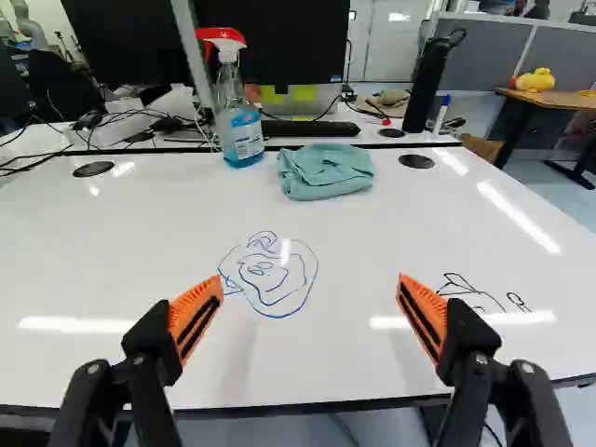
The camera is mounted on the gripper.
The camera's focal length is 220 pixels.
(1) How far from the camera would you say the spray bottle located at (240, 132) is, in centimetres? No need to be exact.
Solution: About 52 centimetres
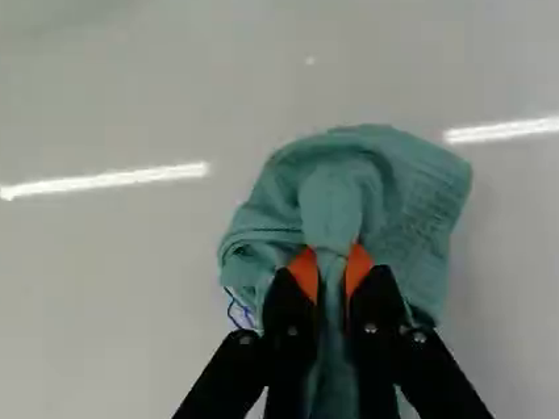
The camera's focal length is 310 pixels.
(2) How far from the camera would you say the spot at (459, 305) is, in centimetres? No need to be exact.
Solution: About 21 centimetres
